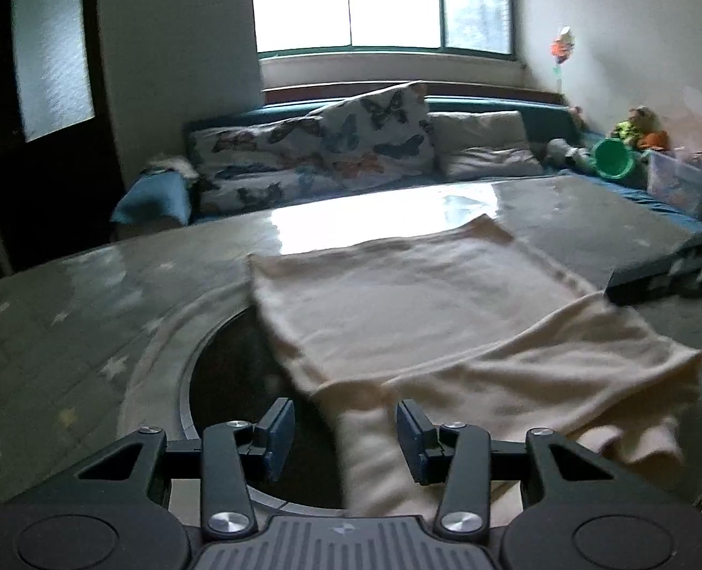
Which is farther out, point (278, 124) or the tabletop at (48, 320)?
point (278, 124)
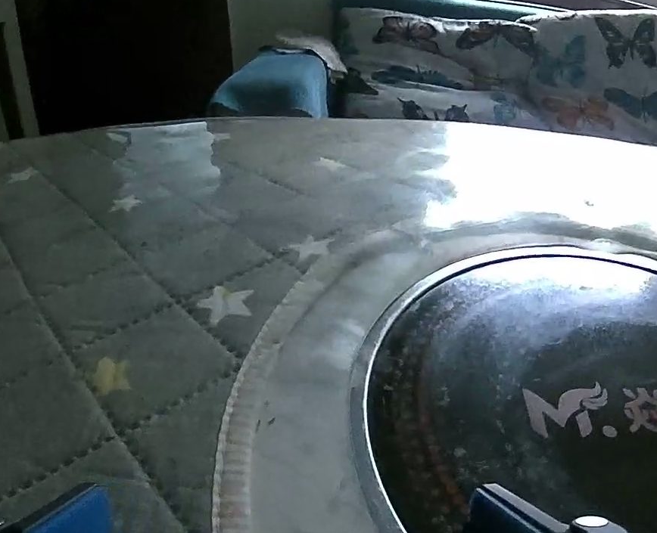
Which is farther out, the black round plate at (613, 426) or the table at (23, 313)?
table
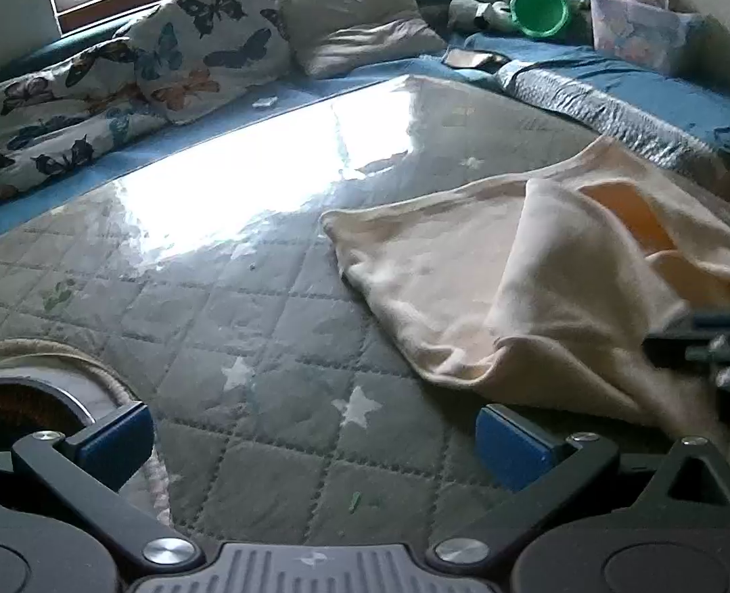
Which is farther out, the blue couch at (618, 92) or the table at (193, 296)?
blue couch
